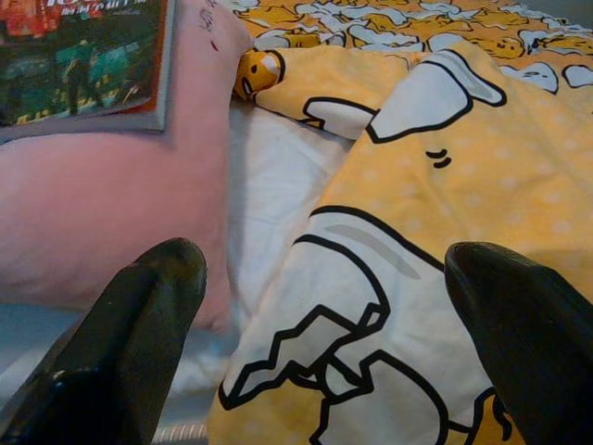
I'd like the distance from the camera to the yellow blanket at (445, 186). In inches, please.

11.0 inches

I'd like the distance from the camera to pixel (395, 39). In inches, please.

26.6 inches

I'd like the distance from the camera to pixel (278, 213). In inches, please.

12.1 inches

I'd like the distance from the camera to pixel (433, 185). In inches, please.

11.0 inches

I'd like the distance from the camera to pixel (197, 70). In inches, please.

11.4 inches

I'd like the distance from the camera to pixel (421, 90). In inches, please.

13.2 inches

